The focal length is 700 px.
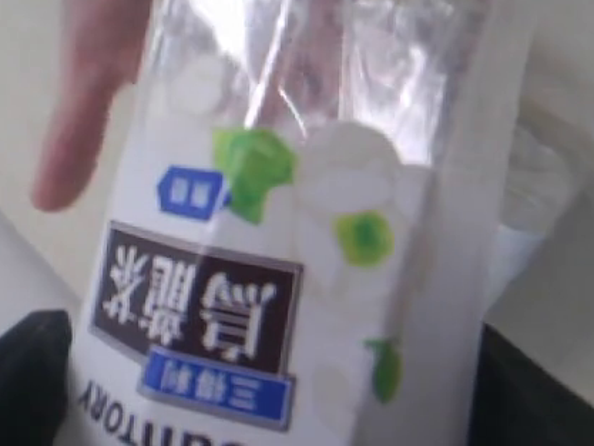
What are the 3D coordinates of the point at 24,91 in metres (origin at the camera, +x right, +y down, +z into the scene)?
(-0.167, -0.080, 0.419)

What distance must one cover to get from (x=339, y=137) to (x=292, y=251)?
0.55 inches

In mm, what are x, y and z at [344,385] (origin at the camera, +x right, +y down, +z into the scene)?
(5, 17, 76)

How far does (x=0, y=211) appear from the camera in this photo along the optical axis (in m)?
0.498

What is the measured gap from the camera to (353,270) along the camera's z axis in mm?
78

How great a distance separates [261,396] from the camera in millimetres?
75

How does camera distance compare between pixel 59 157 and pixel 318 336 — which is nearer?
pixel 318 336

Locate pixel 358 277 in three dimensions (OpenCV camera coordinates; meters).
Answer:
(0.007, 0.006, 0.078)

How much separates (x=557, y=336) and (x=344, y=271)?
26.3 centimetres

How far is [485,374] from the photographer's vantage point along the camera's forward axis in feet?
0.321

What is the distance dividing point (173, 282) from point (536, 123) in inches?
8.82

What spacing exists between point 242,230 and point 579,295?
0.254m

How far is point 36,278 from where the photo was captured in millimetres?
502

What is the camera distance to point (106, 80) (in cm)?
23.4

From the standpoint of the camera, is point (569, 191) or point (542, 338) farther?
point (542, 338)

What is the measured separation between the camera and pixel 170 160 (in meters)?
0.084

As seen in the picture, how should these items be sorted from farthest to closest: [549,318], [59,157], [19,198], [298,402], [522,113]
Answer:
[19,198]
[549,318]
[522,113]
[59,157]
[298,402]

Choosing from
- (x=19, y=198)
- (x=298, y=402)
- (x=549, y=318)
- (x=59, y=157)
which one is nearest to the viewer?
(x=298, y=402)

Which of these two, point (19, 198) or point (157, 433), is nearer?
point (157, 433)

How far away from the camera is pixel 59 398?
0.315 ft

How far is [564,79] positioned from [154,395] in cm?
22.5

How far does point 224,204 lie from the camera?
79 millimetres
